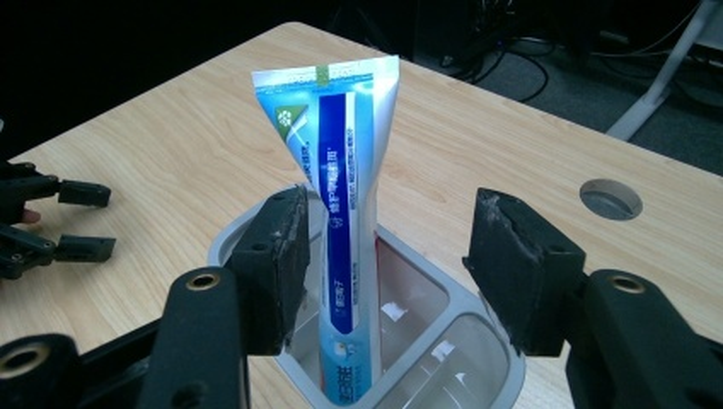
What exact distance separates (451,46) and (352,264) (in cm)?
160.8

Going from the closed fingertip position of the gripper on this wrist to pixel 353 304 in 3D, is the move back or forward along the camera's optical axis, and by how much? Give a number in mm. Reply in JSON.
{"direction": "forward", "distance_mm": 49}

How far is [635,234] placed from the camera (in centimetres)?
30.1

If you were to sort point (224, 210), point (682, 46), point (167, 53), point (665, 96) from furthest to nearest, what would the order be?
point (665, 96), point (682, 46), point (167, 53), point (224, 210)

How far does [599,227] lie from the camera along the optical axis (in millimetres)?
308

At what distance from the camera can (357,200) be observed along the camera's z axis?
139 millimetres

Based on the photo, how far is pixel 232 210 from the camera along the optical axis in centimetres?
35.5

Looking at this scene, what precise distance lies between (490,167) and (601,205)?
0.101 m

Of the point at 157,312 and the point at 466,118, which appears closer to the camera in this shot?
the point at 157,312

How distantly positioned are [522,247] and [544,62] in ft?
6.130

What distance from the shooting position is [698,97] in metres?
1.403

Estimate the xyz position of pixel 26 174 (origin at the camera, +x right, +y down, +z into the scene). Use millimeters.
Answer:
(-300, -26, 331)

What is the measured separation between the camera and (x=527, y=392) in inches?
9.20

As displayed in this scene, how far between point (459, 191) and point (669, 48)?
1701 mm

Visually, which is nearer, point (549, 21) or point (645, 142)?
point (645, 142)

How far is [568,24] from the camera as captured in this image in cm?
142.9

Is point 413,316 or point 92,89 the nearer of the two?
point 413,316

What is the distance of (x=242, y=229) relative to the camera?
198 millimetres

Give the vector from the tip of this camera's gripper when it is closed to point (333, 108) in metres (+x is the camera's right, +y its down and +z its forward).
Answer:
(-0.019, -0.041, 0.022)

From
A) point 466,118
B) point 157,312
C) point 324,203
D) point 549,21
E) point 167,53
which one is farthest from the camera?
point 549,21

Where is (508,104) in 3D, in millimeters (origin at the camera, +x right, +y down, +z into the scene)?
(169, -114, 422)

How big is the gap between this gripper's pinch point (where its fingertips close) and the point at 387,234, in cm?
7.2

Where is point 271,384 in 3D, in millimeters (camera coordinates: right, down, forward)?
(-60, 123, 251)

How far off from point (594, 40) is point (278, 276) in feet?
5.273

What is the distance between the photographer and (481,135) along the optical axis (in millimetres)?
394

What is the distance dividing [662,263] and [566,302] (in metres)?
0.284

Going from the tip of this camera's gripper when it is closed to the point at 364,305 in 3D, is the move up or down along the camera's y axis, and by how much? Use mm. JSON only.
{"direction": "down", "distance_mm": 39}
